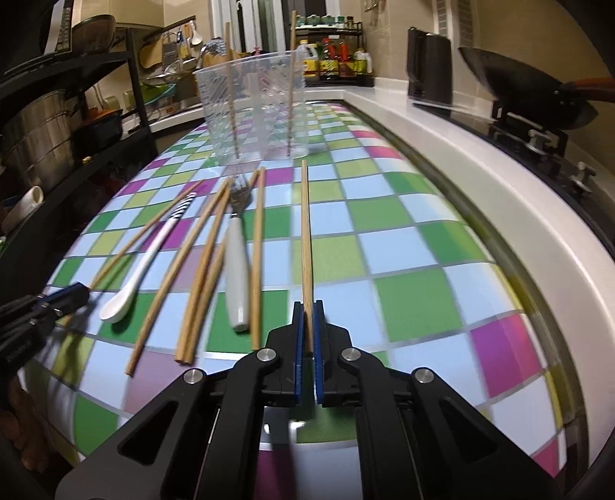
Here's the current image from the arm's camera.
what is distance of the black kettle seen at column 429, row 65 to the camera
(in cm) ~46 cm
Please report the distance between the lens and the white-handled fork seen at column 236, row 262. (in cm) ~15 cm
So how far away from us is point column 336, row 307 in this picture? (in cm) ~14 cm
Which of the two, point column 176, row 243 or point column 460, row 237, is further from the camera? Point column 176, row 243
